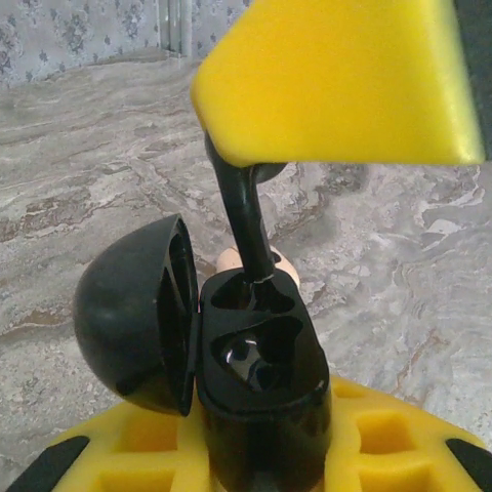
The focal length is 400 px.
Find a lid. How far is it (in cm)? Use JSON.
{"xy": [135, 310], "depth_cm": 5.6}
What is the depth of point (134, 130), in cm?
42.5
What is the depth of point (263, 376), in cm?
6.8
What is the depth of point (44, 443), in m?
0.18
